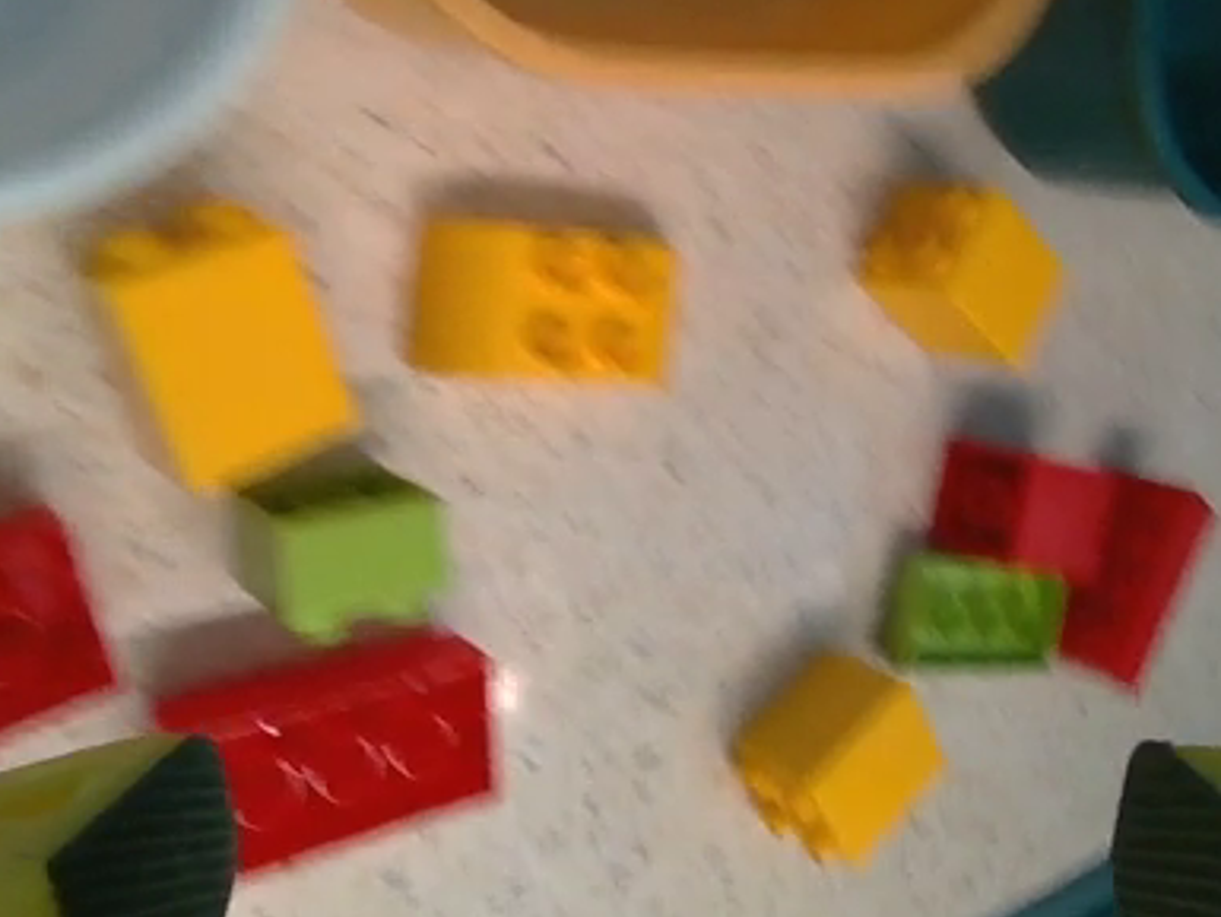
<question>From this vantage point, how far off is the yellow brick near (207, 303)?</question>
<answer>20 centimetres</answer>
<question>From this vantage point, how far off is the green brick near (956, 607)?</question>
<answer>35 centimetres</answer>
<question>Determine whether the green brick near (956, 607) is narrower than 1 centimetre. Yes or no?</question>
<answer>no</answer>
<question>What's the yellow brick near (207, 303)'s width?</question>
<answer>3 centimetres</answer>
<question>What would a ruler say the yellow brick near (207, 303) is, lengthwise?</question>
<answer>5 centimetres</answer>
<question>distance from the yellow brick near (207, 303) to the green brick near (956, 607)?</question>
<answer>23 centimetres</answer>
